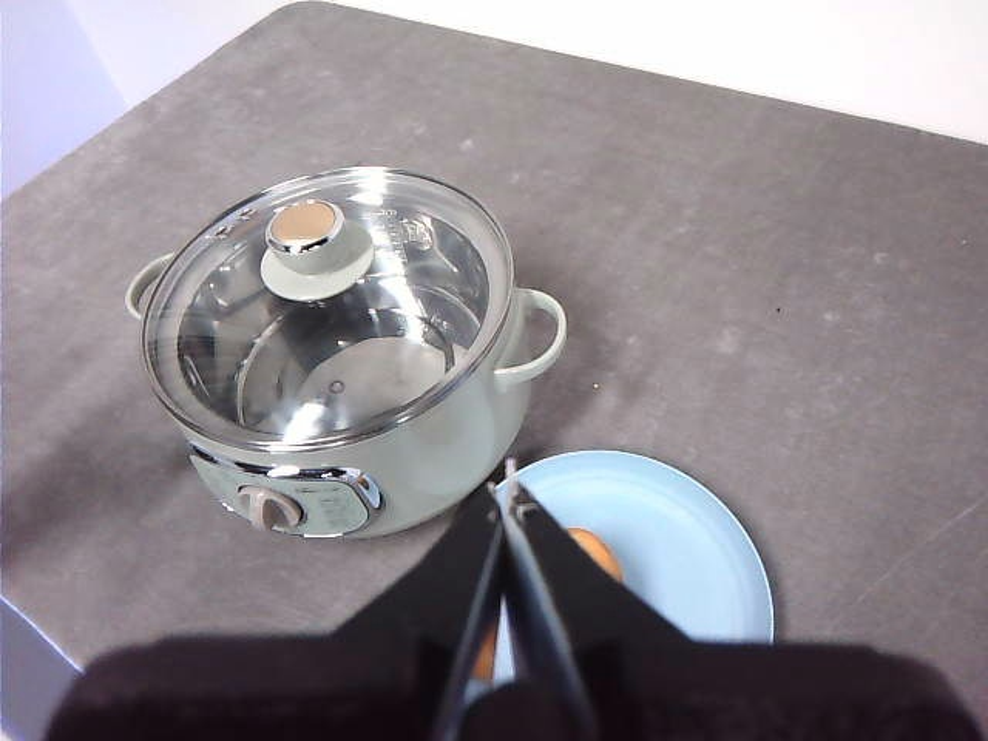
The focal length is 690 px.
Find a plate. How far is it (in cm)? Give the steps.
Pixel: (680, 541)
Edge pixels: (576, 453), (772, 634)
Apparent span = √((772 - 576)² + (634 - 453)²) = 267 px
Actual span ≈ 16.3 cm
Distance = focal length × actual span / apparent span = 690 × 16.3 / 267 = 42.1 cm
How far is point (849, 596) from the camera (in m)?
0.435
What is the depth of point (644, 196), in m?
0.680
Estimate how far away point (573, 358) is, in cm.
56.9
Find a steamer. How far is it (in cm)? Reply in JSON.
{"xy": [341, 355], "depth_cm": 56.8}
